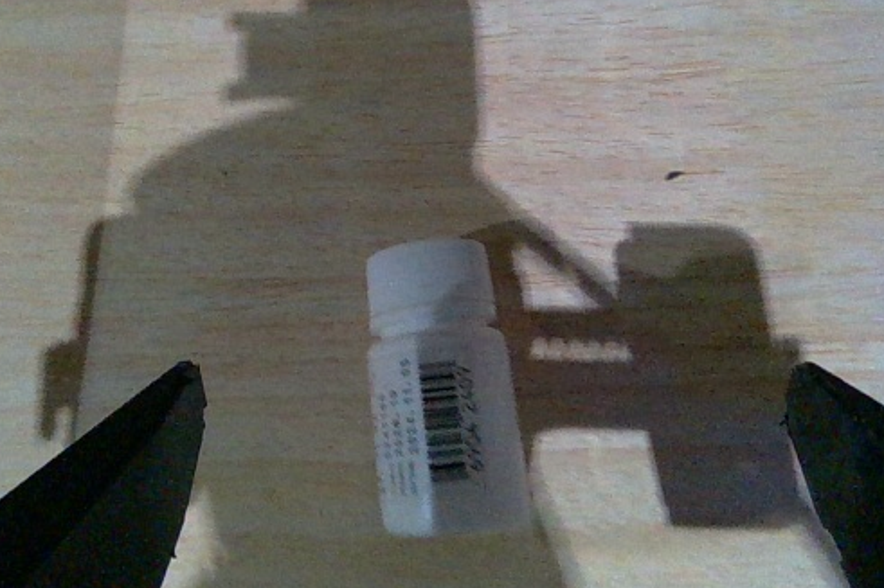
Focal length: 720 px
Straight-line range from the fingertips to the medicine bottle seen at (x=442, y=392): 33 millimetres.
